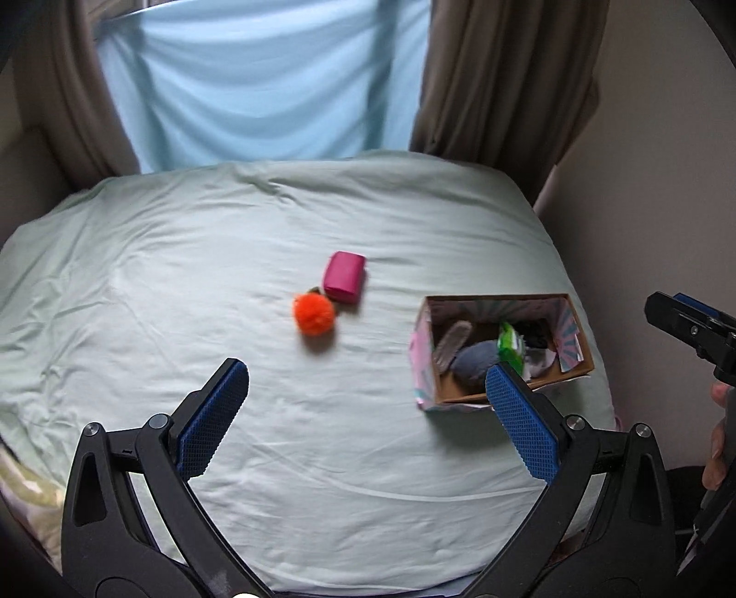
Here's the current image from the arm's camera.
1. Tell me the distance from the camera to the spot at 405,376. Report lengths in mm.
476 millimeters
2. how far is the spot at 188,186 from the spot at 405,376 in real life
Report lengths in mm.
827 millimeters
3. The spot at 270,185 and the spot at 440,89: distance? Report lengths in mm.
555 millimeters
